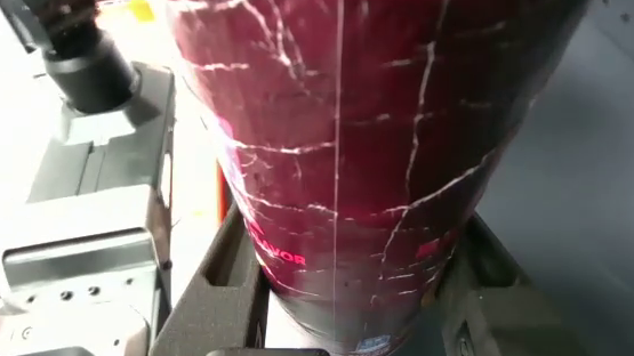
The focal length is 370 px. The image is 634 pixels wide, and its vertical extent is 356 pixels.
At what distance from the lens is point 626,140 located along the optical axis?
231 millimetres

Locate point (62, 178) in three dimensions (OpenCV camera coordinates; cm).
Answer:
(-26.8, 0.1, 39.5)

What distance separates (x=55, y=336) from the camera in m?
0.318

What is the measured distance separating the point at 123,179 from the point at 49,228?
0.080 m

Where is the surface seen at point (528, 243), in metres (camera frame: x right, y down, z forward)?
(0.118, 0.037, 0.206)

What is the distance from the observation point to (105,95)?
407 mm

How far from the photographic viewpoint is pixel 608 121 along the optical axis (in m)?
0.242

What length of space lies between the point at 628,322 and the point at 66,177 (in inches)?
18.61

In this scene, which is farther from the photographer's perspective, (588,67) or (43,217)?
(43,217)

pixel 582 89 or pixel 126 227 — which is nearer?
pixel 582 89

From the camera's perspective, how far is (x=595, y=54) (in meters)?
0.277

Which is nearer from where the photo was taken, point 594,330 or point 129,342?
point 594,330

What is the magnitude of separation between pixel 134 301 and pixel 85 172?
153mm

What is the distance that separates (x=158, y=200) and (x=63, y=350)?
0.150 m

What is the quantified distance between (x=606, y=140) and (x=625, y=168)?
0.86 inches

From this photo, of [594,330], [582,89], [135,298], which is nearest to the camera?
[594,330]

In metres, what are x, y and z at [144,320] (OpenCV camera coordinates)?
(-0.152, 0.126, 0.328)

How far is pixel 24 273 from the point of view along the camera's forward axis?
1.155ft

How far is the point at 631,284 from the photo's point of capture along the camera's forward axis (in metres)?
0.184

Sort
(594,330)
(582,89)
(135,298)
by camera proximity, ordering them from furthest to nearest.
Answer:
1. (135,298)
2. (582,89)
3. (594,330)

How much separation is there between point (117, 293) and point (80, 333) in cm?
4.3

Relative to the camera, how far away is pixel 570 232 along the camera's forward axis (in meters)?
0.204

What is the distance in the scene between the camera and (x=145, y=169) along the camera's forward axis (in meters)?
0.391
